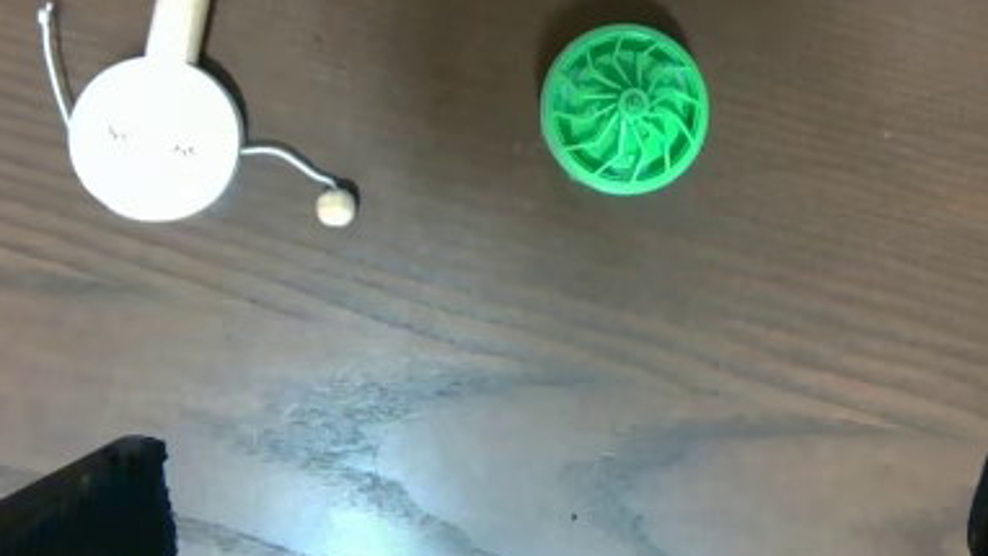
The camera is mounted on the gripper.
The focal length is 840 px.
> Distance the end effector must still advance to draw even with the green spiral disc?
around 16.7 cm
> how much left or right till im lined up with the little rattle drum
12.4 cm left
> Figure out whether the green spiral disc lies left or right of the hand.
right
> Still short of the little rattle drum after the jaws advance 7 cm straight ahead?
yes
